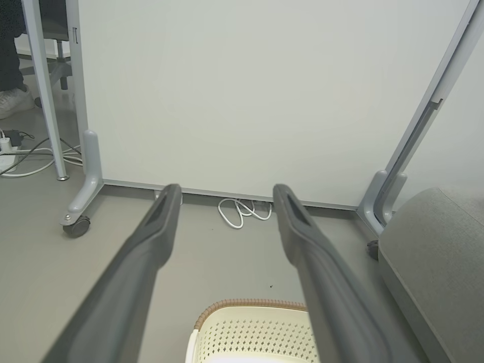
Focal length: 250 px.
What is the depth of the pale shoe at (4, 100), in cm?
127.8
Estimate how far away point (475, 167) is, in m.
0.854
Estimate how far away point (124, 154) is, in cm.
76.5
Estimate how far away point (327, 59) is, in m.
0.653
